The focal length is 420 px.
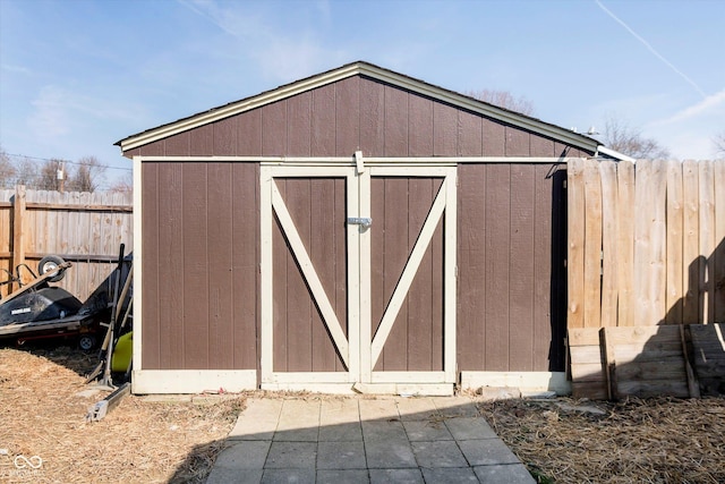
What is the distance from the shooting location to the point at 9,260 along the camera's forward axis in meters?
6.05

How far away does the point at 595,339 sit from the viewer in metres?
3.82

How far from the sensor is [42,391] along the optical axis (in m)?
4.07

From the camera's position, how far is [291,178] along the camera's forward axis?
12.8ft

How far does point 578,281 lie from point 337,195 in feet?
7.76

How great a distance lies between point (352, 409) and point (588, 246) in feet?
8.49

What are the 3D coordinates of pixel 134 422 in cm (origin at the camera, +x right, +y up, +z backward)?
(-186, -146, -339)

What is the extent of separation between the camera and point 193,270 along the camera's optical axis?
154 inches

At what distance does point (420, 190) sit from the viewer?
392 cm

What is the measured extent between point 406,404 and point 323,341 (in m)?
0.93

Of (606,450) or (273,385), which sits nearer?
(606,450)

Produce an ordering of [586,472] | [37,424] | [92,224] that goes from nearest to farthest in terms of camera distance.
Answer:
1. [586,472]
2. [37,424]
3. [92,224]

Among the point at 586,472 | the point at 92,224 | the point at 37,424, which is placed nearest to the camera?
the point at 586,472

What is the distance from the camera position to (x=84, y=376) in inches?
177

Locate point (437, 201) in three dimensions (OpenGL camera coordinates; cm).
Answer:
(70, 38, -390)

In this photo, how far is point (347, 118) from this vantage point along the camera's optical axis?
3.91 m

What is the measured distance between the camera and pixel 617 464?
273 centimetres

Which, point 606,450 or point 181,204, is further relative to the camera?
point 181,204

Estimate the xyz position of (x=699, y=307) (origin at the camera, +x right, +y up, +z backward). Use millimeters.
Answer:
(3112, -607, -3850)

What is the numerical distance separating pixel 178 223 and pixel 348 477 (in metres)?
2.66

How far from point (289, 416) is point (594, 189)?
336cm

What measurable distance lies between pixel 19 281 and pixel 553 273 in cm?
663

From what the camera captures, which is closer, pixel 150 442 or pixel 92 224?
pixel 150 442
